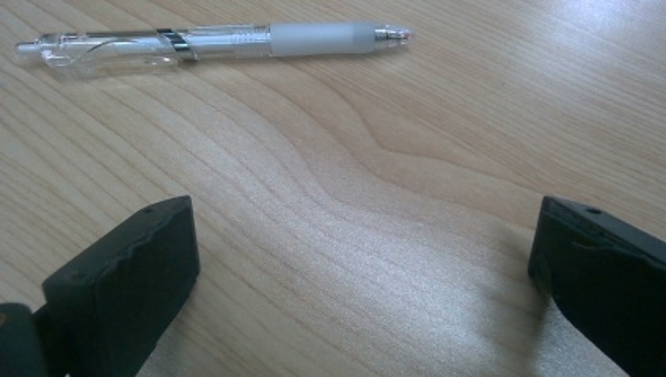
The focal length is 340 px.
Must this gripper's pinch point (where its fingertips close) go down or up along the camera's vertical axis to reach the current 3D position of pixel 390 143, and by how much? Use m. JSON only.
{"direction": "up", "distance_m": 0.021}

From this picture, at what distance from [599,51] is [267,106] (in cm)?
13.2

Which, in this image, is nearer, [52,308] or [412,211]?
[52,308]

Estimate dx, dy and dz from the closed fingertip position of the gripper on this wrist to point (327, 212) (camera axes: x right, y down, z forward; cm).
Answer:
(-1.0, 0.1, -0.9)

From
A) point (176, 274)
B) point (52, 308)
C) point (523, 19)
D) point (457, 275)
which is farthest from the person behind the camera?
point (523, 19)

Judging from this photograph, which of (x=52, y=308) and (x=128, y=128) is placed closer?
(x=52, y=308)

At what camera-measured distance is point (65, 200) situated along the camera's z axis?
0.346 feet

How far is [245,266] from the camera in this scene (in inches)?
3.79

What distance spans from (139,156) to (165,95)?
2.7 centimetres

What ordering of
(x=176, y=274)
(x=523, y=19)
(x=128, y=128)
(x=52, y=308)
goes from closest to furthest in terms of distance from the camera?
(x=52, y=308), (x=176, y=274), (x=128, y=128), (x=523, y=19)

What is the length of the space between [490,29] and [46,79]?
6.92 inches

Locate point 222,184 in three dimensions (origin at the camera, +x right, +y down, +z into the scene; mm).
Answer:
(-35, -1, 108)

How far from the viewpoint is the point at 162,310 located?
70mm

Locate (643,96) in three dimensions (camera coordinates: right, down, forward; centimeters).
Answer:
(11.3, -3.3, 12.4)

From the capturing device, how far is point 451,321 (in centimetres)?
9.0

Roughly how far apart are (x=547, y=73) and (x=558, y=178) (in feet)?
0.152

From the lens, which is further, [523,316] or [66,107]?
[66,107]

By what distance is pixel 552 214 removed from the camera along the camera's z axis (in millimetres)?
75

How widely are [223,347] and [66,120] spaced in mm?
98

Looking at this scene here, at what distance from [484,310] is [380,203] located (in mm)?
41

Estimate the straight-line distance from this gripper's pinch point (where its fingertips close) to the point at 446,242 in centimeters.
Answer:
2.9

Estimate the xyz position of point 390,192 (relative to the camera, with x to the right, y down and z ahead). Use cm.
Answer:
(1.8, 0.1, 10.7)

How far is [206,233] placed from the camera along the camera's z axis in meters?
0.101

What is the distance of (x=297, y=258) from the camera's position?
0.319 feet

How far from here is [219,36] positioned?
0.412ft

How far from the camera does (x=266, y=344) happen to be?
0.285 ft

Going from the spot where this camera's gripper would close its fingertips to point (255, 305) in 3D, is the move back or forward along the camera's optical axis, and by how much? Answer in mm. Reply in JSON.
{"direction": "back", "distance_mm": 21}
